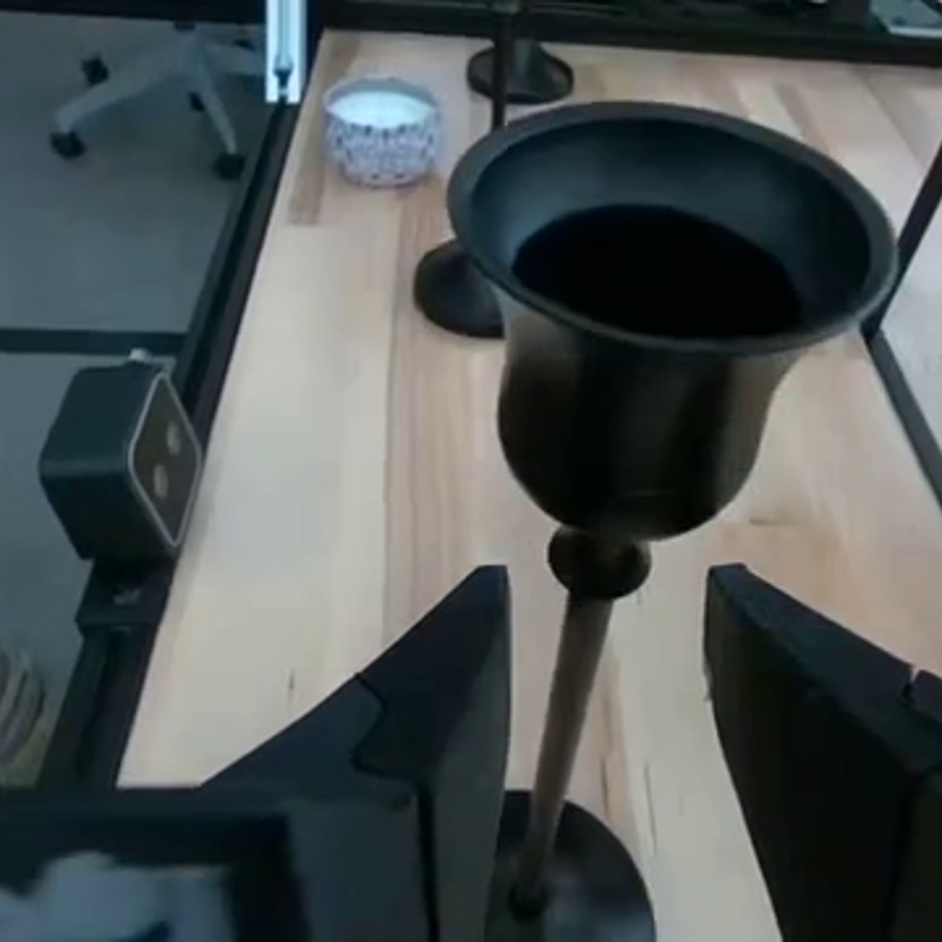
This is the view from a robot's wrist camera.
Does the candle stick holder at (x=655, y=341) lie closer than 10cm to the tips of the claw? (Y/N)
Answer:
Y
